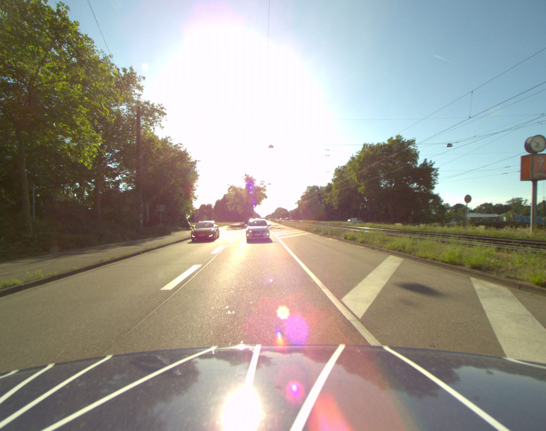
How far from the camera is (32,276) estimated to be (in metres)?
6.96

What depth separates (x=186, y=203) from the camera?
4909 cm

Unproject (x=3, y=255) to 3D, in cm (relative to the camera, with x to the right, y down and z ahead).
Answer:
(-1031, 154, 884)

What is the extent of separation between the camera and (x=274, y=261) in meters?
8.74

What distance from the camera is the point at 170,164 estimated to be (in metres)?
33.9

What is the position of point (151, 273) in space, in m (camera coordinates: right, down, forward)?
(-4.03, 1.90, 7.88)

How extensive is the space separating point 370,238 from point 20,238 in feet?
52.3

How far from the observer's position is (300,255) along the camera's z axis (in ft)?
33.3

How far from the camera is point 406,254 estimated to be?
8.56 metres

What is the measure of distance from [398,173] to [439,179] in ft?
26.7

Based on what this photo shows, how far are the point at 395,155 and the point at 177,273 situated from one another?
56081mm

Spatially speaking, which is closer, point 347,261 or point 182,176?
point 347,261

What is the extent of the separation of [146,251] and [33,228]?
5.20m

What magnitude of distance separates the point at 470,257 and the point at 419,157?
58.1 m

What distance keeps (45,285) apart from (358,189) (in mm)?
65907

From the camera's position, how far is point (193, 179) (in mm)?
41055

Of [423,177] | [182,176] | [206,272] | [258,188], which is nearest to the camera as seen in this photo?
[206,272]

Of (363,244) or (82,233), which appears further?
(82,233)

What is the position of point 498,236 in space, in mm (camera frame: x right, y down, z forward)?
(12505, 1195, 14555)

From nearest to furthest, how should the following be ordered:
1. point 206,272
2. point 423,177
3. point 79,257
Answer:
point 206,272 < point 79,257 < point 423,177

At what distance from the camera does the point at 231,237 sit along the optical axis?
70.1ft

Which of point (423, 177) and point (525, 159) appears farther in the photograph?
point (423, 177)

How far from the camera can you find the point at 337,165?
81320 mm
